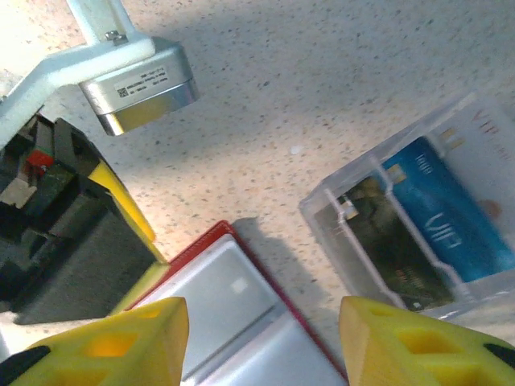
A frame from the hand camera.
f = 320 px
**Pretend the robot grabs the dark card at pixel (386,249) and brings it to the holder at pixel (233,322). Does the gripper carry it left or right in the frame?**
Left.

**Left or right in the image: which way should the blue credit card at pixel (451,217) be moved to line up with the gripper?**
Left.

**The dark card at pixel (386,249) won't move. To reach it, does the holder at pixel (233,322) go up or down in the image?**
Up.

